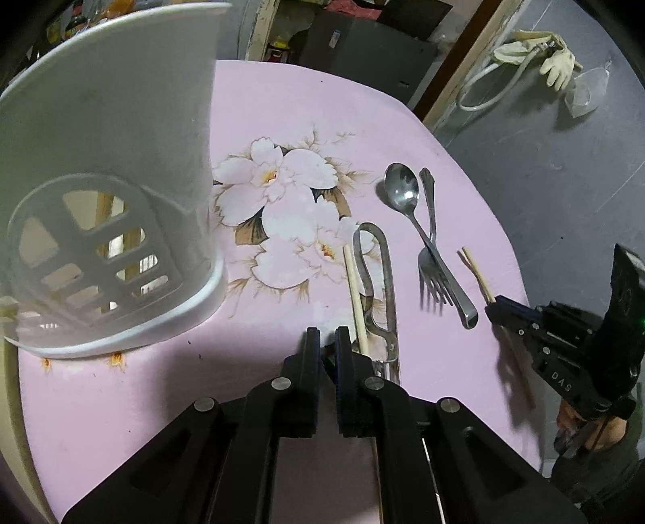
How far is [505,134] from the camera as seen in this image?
0.61 m

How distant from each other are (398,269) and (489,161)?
88.3 cm

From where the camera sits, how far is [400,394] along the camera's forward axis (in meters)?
0.07

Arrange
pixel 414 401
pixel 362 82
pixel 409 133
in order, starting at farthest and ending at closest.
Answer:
pixel 362 82 > pixel 409 133 > pixel 414 401

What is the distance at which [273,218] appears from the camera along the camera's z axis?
0.520 ft

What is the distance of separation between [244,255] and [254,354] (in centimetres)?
5.9

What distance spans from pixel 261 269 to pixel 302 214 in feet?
0.17

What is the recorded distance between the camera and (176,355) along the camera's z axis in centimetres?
10.6

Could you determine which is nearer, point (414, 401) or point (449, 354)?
point (414, 401)

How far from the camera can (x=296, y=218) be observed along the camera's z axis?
0.537 feet

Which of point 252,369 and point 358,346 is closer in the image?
point 252,369

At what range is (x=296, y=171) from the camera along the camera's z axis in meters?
0.19

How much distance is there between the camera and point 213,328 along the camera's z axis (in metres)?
0.12

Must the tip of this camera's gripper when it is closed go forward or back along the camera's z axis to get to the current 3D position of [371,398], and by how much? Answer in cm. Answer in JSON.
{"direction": "back", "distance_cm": 5.7}

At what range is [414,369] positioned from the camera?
5.64 inches

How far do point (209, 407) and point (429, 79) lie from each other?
1428 mm

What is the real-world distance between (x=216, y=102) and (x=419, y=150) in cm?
25.4

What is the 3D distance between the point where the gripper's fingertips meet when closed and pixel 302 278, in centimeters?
3.6

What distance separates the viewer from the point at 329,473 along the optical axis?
0.10m

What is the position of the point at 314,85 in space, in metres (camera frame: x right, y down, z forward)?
(-0.013, -0.261, 0.275)

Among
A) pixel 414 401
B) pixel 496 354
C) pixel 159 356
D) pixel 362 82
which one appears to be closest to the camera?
pixel 414 401

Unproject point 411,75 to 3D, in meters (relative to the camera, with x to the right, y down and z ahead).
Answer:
(0.444, -0.989, 0.897)

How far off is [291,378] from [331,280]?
7.6 centimetres

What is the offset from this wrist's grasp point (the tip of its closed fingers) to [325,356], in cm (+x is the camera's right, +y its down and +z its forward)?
(0.1, 1.0, -0.4)

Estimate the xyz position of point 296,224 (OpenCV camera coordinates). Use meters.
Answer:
(-0.018, -0.031, 0.162)

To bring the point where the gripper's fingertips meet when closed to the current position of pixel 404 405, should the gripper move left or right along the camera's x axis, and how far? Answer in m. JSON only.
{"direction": "right", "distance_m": 0.026}
